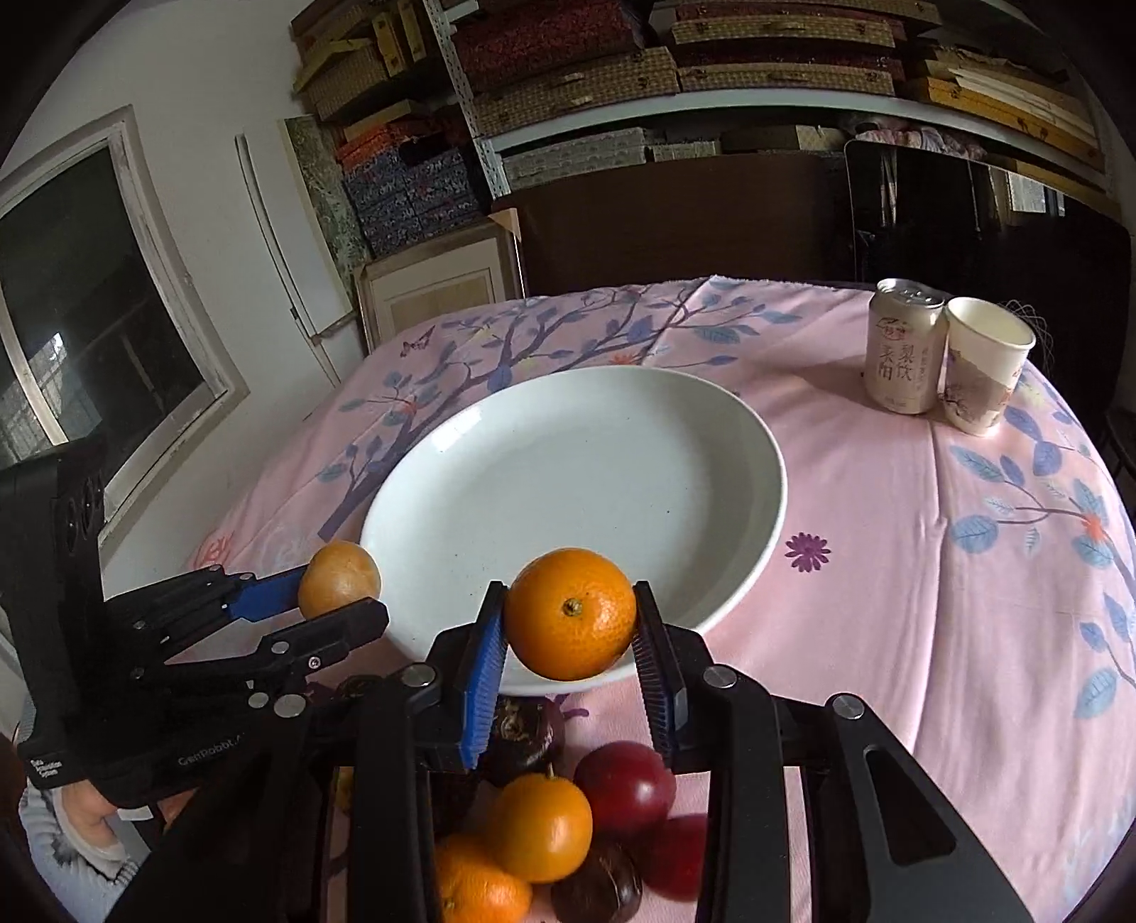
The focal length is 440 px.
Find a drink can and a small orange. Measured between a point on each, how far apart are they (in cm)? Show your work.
Drink can: at (905, 312), depth ≈ 21.2 cm
Small orange: at (569, 607), depth ≈ 9.9 cm
Gap in the image plane ≈ 26.6 cm
Depth gap = 21.2 - 9.9 = 11.3 cm
Distance = √(gap in the image plane² + depth gap²) = √(26.6² + 11.3²) = 28.9 cm
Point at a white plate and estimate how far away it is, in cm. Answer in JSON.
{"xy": [652, 469], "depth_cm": 27.8}
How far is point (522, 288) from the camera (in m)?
1.111
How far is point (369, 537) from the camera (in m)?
0.253
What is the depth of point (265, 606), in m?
0.158
